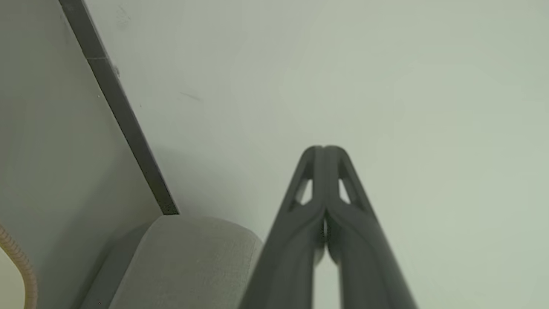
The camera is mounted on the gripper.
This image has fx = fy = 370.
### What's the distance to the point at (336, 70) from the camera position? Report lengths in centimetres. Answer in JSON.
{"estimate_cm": 72.0}

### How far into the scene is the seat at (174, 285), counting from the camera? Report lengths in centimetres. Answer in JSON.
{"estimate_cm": 71.4}

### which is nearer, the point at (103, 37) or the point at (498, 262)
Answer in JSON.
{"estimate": "point at (103, 37)"}

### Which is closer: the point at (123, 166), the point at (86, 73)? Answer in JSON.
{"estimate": "point at (86, 73)"}

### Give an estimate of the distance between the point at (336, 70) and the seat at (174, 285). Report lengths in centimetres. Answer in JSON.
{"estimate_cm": 50.2}

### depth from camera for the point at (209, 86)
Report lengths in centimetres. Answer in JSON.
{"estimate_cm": 80.0}

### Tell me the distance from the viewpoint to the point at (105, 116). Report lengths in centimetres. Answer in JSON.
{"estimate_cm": 87.4}

